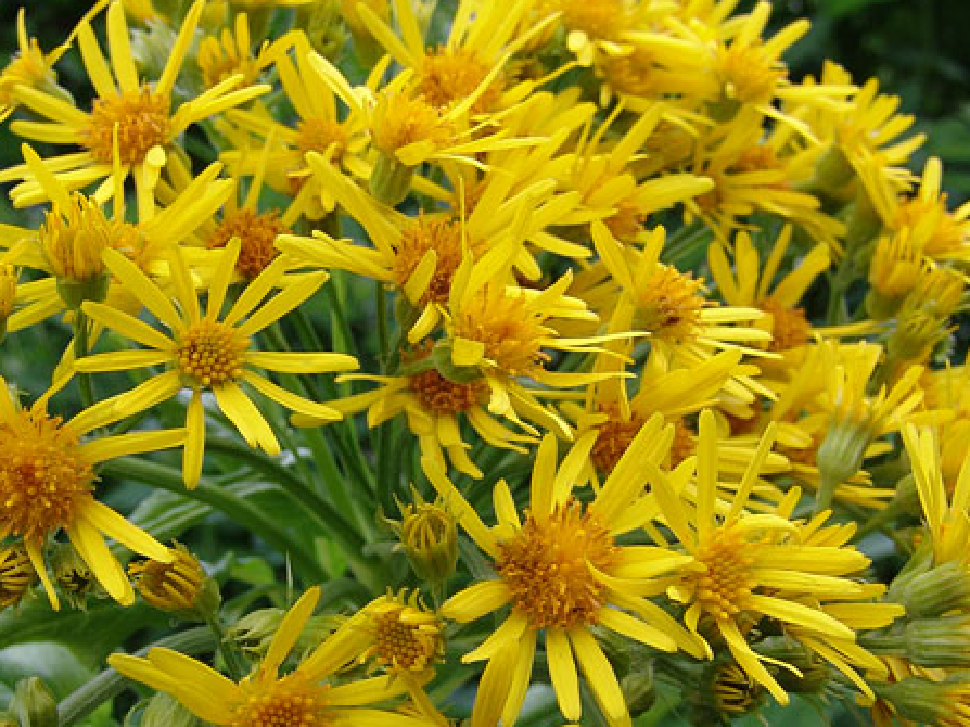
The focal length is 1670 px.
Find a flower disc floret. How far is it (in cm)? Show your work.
Location: (31, 476)
Edge pixels: (31, 406), (31, 541)
Size in pixels = 541 - 406 = 135 px
Actual size ≈ 1.1 cm
Depth = focal length * actual size / size in pixels = 1670 * 1.1 / 135 = 13.6 cm
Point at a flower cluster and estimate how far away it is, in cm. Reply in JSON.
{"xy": [467, 393], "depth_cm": 13.8}
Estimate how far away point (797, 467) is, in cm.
15.0
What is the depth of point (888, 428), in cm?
14.5
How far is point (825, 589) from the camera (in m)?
0.13
